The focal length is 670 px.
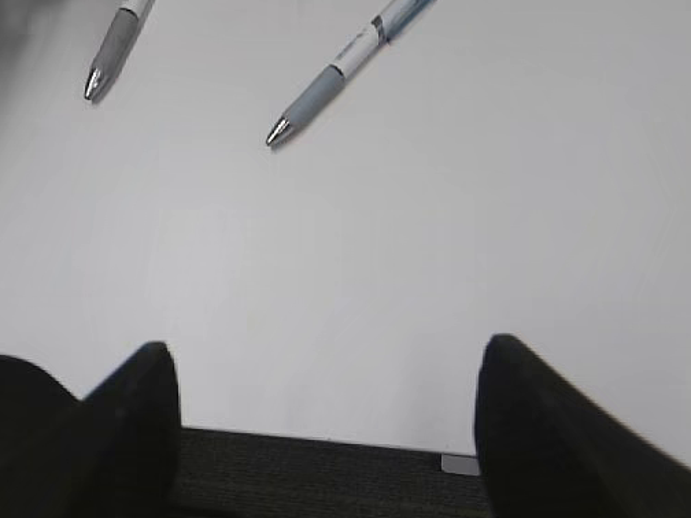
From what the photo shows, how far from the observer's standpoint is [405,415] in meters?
0.300

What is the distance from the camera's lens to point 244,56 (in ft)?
1.175

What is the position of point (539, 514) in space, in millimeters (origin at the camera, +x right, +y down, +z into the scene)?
(27, 35, 94)

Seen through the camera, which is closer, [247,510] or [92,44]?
[92,44]

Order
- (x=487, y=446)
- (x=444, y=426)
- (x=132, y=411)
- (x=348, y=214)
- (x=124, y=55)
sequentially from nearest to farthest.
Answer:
1. (x=132, y=411)
2. (x=487, y=446)
3. (x=444, y=426)
4. (x=348, y=214)
5. (x=124, y=55)

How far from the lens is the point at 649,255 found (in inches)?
12.69

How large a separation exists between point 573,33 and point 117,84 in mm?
244

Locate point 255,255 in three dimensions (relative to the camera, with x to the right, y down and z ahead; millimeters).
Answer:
(-43, -2, 324)

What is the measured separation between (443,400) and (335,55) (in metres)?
0.188

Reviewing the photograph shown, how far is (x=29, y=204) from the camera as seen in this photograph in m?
0.332

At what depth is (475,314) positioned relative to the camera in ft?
1.030

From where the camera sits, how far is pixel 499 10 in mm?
366

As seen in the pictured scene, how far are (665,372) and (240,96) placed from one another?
24.4 centimetres

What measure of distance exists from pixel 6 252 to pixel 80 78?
0.328 ft

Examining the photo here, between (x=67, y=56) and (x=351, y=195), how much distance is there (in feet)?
0.562

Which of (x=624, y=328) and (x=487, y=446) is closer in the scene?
(x=487, y=446)

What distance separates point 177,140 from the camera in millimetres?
343

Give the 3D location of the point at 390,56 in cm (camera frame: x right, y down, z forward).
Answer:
(2.4, -10.8, 35.8)

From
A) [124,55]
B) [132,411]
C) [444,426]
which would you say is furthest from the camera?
[124,55]

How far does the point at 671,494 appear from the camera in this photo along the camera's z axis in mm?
74

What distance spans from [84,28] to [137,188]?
0.102m

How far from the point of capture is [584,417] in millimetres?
91

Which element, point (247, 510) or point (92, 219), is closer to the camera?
point (92, 219)
